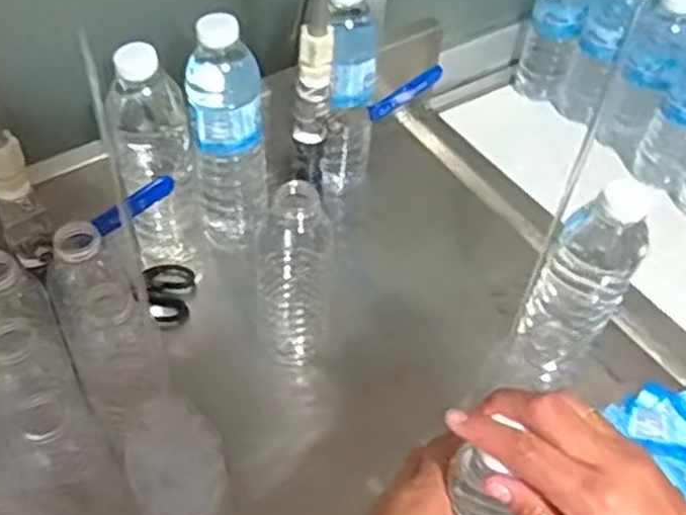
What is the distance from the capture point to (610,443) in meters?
0.401

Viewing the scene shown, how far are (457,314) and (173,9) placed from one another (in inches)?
15.33

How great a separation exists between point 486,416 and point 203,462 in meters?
0.162

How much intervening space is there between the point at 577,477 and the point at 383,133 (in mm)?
504

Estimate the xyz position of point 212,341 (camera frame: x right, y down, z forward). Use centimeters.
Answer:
(-11.5, 7.4, 67.2)

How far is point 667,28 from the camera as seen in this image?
31.85 inches

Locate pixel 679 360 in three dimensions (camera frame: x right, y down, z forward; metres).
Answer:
(0.269, 0.085, 0.671)

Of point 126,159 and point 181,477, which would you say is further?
point 126,159

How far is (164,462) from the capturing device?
0.434 meters

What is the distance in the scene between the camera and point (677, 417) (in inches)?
24.61

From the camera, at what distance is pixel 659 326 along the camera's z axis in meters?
0.690

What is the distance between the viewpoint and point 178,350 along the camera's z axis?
654mm

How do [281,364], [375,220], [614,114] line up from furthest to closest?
1. [614,114]
2. [375,220]
3. [281,364]

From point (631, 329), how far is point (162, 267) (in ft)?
1.334

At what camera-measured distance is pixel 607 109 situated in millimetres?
881

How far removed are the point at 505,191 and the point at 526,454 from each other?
1.427ft

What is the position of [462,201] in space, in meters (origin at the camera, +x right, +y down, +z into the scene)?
(0.113, -0.053, 0.783)

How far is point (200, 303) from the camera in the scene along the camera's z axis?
0.692 metres

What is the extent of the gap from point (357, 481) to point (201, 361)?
0.577 ft

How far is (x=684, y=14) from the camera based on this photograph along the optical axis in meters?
0.778

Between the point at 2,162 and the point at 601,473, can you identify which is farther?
the point at 2,162

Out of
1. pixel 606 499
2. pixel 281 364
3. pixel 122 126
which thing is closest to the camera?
pixel 606 499

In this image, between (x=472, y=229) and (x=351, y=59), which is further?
(x=472, y=229)
